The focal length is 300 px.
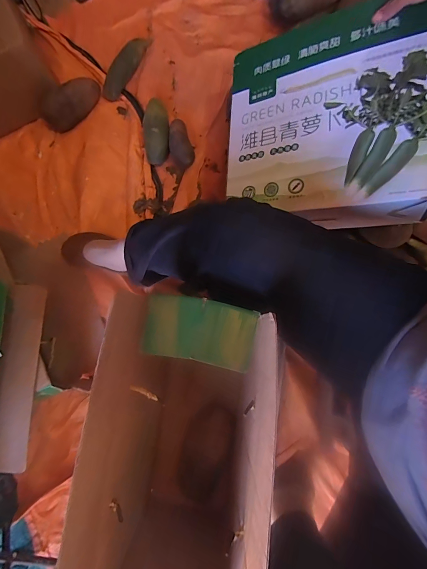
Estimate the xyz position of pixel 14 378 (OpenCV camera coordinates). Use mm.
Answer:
(-385, 180, 570)

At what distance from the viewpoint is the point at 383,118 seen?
481 millimetres

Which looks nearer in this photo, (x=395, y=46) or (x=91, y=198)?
(x=395, y=46)

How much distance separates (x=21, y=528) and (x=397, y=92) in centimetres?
113.0

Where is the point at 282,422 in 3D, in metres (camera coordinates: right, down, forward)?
(0.149, 0.300, 0.658)

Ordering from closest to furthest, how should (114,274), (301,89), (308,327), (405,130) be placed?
(308,327)
(405,130)
(301,89)
(114,274)

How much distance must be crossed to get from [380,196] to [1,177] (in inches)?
34.99

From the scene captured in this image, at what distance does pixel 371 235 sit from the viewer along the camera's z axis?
63.0 centimetres

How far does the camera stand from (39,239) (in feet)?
2.456

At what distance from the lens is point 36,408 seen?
664 millimetres

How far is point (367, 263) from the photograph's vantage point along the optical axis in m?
0.365

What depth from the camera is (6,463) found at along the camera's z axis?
21.32 inches

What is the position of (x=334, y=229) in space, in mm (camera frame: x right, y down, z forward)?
(252, -117, 624)

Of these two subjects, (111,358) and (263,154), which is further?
(263,154)

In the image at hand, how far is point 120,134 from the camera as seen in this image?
0.783m

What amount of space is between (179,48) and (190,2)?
0.510 ft

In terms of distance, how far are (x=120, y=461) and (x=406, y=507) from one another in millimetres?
310

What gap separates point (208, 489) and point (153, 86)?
945mm

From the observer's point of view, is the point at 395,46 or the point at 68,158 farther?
the point at 68,158

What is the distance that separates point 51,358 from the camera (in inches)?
26.72

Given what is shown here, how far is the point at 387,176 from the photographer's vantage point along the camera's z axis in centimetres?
47.1

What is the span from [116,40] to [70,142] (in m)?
0.325

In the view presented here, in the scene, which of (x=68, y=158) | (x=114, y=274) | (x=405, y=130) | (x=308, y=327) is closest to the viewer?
(x=308, y=327)
